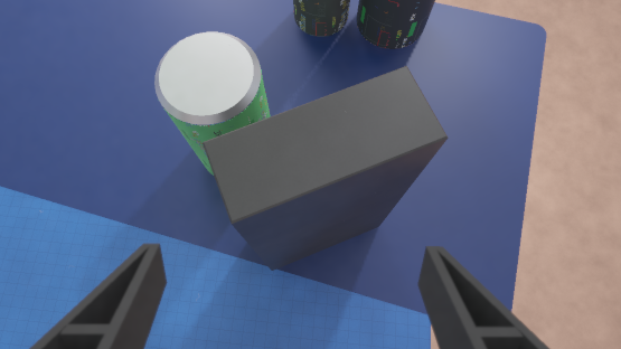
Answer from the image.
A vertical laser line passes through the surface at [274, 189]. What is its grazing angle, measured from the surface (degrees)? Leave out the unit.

90

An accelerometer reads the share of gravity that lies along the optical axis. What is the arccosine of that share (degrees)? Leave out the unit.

19

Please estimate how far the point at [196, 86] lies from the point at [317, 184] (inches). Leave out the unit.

5

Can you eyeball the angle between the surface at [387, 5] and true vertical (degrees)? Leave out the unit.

0

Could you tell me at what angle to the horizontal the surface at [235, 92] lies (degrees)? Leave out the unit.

0

